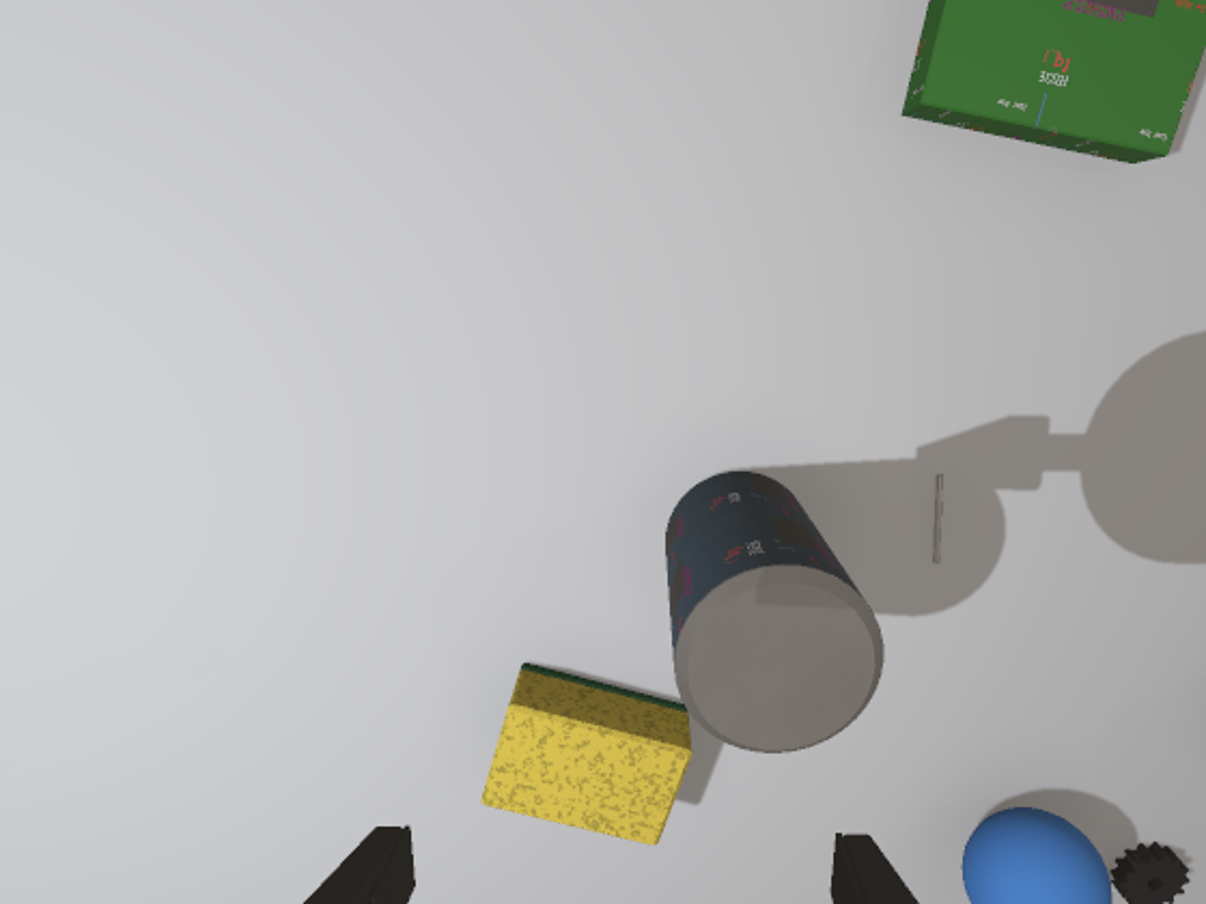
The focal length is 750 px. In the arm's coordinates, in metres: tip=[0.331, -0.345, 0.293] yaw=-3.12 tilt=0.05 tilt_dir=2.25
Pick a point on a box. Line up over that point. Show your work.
Box: pixel (1062, 72)
Where the gripper would land: (637, 485)
Gap right in the image ≈ 0.154 m
Gap up in the image ≈ 0.163 m
Image right, in the arm's axes = (cos(yaw), sin(yaw)) = (cos(-3.12), sin(-3.12)) = (-1.000, -0.022)
Image up, in the arm's axes = (-sin(yaw), cos(yaw)) = (0.022, -1.000)
Move = gap right × image right + gap up × image up = 0.154 × (-1.000, -0.022) + 0.163 × (0.022, -1.000) = (-0.150, -0.166) m
New position = tip + move = (0.331, -0.345) + (-0.150, -0.166) = (0.181, -0.511) m
Length of the move = √((-0.150)² + (-0.166)²) = 0.224 m
Lined up before moving (within 0.02 m)? 0.224 ≥ 0.02, so no
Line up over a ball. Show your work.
Ball: pixel (1036, 881)
Where the gripper would land: (637, 485)
Gap right in the image ≈ 0.184 m
Gap up in the image ≈ -0.172 m
Image right, in the arm's axes = (cos(yaw), sin(yaw)) = (cos(-3.12), sin(-3.12)) = (-1.000, -0.022)
Image up, in the arm's axes = (-sin(yaw), cos(yaw)) = (0.022, -1.000)
Move = gap right × image right + gap up × image up = 0.184 × (-1.000, -0.022) + (-0.172) × (0.022, -1.000) = (-0.188, 0.168) m
New position = tip + move = (0.331, -0.345) + (-0.188, 0.168) = (0.143, -0.177) m
Length of the move = √((-0.188)² + 0.168²) = 0.252 m
Lined up before moving (within 0.02 m)? 0.252 ≥ 0.02, so no
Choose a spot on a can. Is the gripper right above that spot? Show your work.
Can: pixel (765, 618)
Where the gripper would land: (637, 485)
Gap right in the image ≈ 0.040 m
Gap up in the image ≈ -0.008 m
Image right, in the arm's axes = (cos(yaw), sin(yaw)) = (cos(-3.12), sin(-3.12)) = (-1.000, -0.022)
Image up, in the arm's axes = (-sin(yaw), cos(yaw)) = (0.022, -1.000)
Move = gap right × image right + gap up × image up = 0.040 × (-1.000, -0.022) + (-0.008) × (0.022, -1.000) = (-0.040, 0.007) m
New position = tip + move = (0.331, -0.345) + (-0.040, 0.007) = (0.291, -0.338) m
Length of the move = √((-0.040)² + 0.007²) = 0.041 m
Lined up (within 0.02 m)? 0.041 ≥ 0.02, so no
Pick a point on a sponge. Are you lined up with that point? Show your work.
Sponge: pixel (589, 756)
Where the gripper would land: (637, 485)
Gap right in the image ≈ -0.022 m
Gap up in the image ≈ -0.116 m
Image right, in the arm's axes = (cos(yaw), sin(yaw)) = (cos(-3.12), sin(-3.12)) = (-1.000, -0.022)
Image up, in the arm's axes = (-sin(yaw), cos(yaw)) = (0.022, -1.000)
Move = gap right × image right + gap up × image up = -0.022 × (-1.000, -0.022) + (-0.116) × (0.022, -1.000) = (0.019, 0.116) m
New position = tip + move = (0.331, -0.345) + (0.019, 0.116) = (0.350, -0.229) m
Length of the move = √(0.019² + 0.116²) = 0.118 m
Lined up (within 0.02 m)? 0.118 ≥ 0.02, so no
